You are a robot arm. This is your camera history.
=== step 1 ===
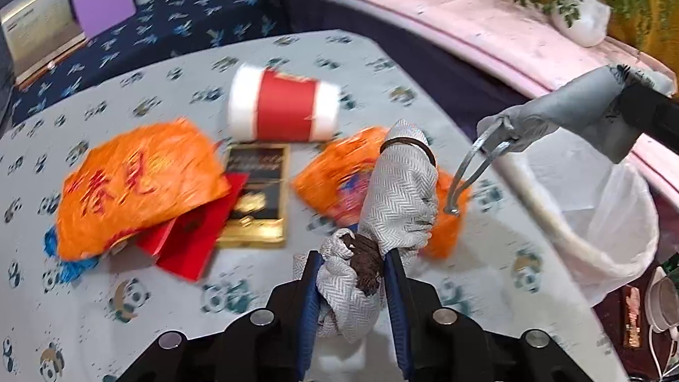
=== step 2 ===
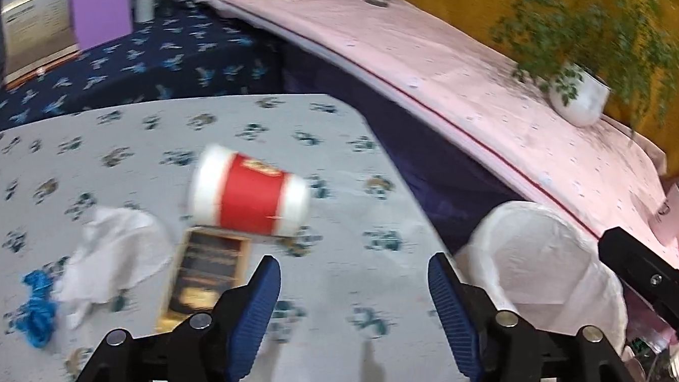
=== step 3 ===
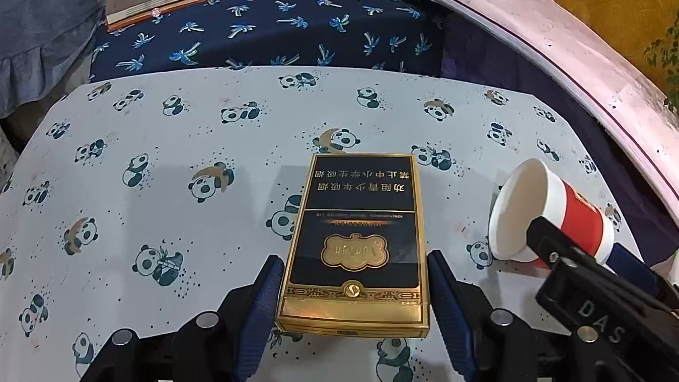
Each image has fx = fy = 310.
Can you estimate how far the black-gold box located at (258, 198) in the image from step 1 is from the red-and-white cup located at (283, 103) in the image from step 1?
78 mm

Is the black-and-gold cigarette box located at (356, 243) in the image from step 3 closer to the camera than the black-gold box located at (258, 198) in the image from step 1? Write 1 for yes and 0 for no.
1

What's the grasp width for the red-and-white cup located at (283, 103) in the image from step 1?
59 mm

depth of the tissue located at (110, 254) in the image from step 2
175 mm

